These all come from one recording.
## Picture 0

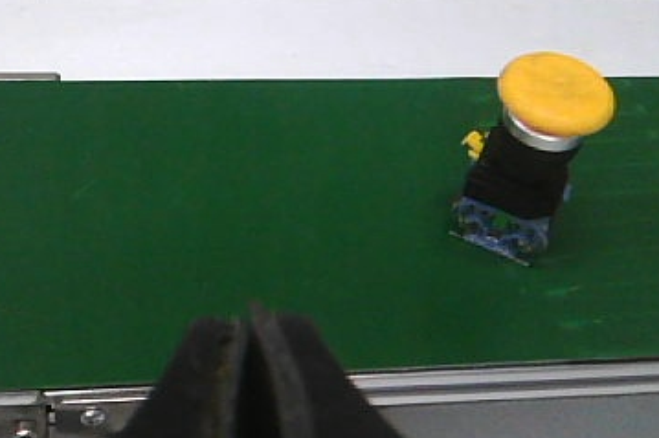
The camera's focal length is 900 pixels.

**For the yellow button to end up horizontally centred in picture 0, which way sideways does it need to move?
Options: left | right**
left

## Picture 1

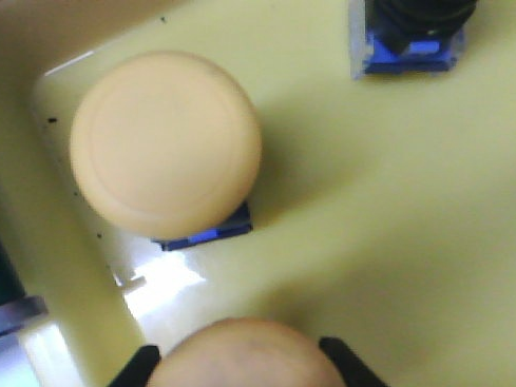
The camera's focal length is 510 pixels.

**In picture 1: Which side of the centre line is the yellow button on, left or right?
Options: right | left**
left

